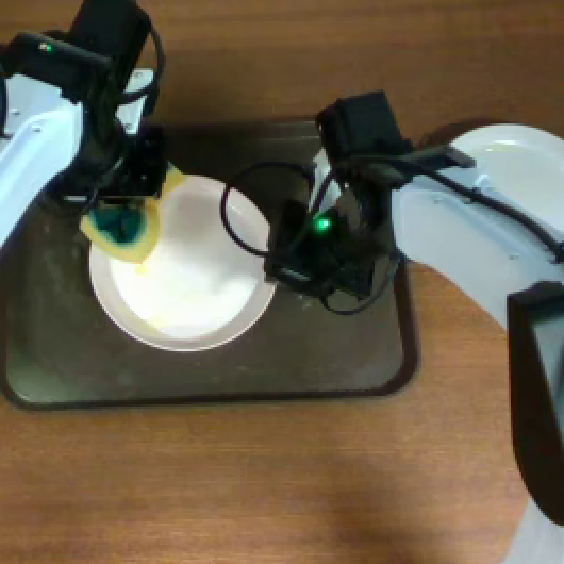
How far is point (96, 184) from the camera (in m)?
0.797
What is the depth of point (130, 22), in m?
0.740
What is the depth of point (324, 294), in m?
0.869
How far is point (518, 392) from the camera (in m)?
0.520
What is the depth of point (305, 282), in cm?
85.3
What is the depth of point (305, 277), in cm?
84.8
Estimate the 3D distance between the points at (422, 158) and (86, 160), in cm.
25.1
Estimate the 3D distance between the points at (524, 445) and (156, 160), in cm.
38.6
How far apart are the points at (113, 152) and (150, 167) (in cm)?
5.3
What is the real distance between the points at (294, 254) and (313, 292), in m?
0.049
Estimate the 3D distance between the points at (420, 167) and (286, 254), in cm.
17.7
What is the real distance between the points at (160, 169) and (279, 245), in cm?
12.6
